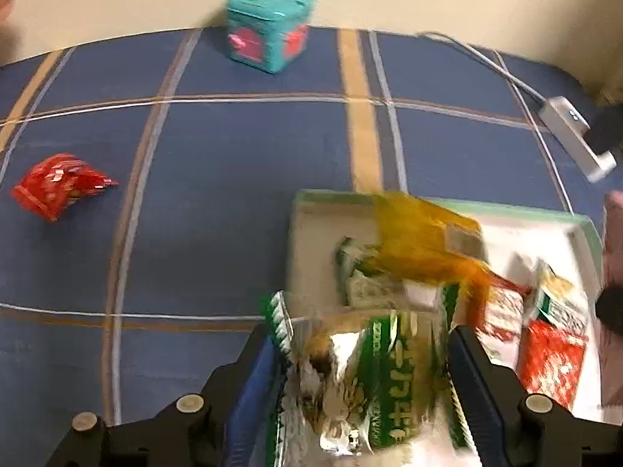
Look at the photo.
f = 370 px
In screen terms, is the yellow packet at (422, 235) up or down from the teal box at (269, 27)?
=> down
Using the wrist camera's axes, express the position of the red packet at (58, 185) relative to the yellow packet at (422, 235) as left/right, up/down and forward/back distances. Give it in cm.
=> left 28.0, up 4.1, back 0.5
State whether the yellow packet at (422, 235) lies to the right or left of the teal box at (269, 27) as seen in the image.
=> right
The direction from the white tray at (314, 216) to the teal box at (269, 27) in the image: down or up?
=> up
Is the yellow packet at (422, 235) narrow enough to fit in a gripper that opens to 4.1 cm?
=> No.
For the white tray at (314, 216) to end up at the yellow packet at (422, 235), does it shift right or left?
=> right
